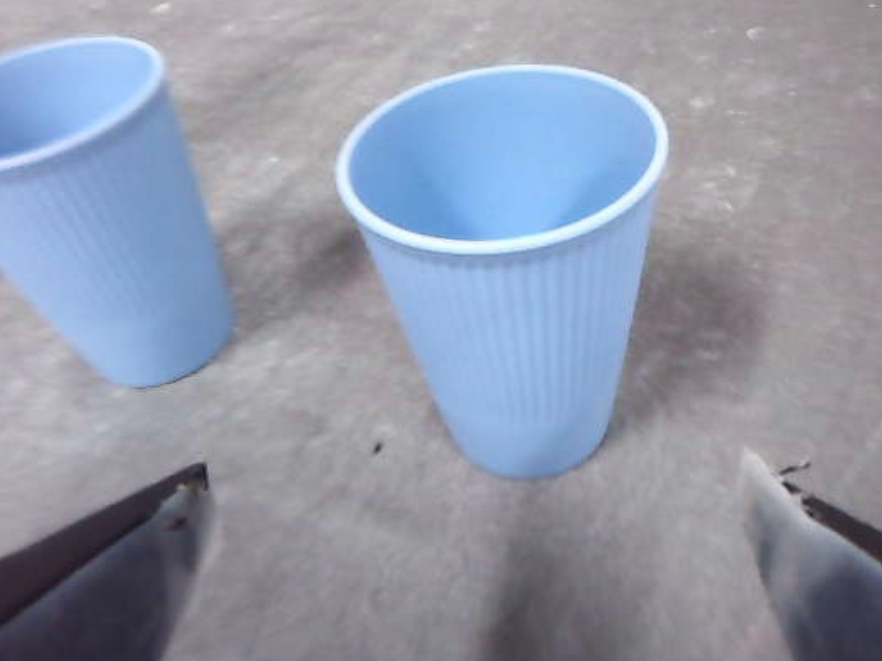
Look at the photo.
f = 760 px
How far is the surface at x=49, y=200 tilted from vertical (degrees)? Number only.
4
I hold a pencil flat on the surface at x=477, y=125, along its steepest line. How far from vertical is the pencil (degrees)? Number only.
10
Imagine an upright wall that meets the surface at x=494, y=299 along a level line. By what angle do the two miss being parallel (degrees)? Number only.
2
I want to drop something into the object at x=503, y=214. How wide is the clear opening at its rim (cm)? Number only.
7.6
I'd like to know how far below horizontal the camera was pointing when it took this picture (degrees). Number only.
45
